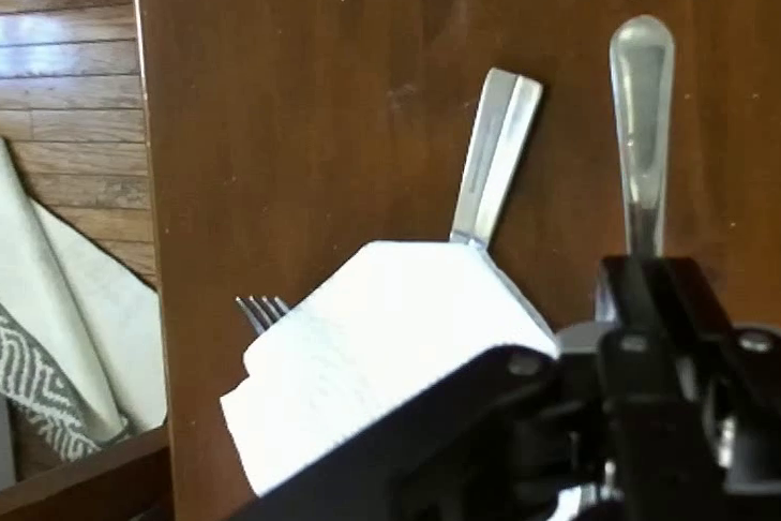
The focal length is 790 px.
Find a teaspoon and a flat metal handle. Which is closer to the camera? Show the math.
Teaspoon: pixel (642, 116), depth ≈ 16.8 cm
Flat metal handle: pixel (493, 159), depth ≈ 25.1 cm
Depths: 16.8 < 25.1
Answer: teaspoon
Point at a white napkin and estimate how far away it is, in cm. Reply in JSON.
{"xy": [397, 323], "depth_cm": 26.3}
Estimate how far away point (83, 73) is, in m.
1.34
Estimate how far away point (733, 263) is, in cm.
23.0
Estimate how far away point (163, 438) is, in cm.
46.0
